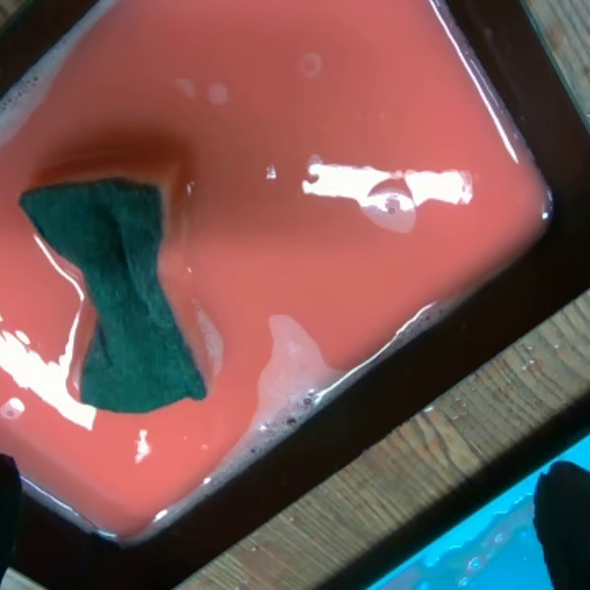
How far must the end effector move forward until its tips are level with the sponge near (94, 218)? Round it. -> It's 9 centimetres.
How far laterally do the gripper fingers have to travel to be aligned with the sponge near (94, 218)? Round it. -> Looks like 6 centimetres to the left.
